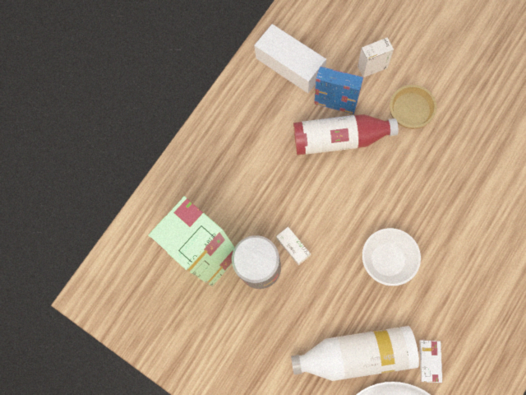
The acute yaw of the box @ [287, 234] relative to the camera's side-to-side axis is 51°.
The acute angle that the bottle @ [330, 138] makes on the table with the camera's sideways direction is 6°.
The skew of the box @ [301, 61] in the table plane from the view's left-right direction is 38°.
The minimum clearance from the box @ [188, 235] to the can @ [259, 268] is 5 millimeters.
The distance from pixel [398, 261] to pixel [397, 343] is 149 millimeters.
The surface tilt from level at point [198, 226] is 0°.
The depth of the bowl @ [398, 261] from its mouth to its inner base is 32 millimeters.
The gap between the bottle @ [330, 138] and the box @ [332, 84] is 15 millimeters.
